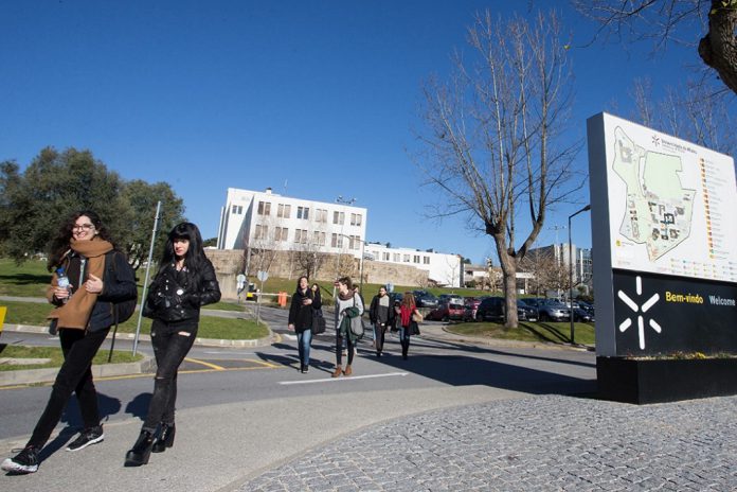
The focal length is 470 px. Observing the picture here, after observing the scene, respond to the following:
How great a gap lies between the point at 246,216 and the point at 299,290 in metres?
73.0

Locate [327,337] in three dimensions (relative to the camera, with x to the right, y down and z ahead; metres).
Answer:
(-1.61, 3.61, 18.44)

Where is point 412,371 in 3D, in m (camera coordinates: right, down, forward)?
(0.95, 2.71, 10.11)

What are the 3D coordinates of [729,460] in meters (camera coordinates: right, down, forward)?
(3.14, 1.87, 4.08)

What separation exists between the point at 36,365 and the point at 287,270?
6440 cm

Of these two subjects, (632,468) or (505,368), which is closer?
(632,468)

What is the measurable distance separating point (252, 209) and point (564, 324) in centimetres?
5461

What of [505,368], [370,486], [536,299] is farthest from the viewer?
[536,299]

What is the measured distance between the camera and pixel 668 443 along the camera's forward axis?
179 inches

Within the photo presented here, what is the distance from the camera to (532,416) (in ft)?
18.4

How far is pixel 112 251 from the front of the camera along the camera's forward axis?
4.07 metres

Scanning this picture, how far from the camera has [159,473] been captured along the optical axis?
3533 millimetres

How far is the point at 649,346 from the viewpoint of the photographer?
721 centimetres

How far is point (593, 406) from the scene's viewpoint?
6.26 meters

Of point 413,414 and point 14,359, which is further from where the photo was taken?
point 14,359

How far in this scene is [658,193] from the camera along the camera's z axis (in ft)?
26.0

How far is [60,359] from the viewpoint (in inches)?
324

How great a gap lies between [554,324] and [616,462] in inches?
927

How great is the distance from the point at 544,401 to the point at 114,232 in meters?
33.3

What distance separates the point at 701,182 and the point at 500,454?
7292mm

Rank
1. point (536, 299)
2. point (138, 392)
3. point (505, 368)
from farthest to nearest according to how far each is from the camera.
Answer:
point (536, 299) > point (505, 368) > point (138, 392)

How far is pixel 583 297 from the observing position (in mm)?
67062

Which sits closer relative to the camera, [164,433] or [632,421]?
[164,433]
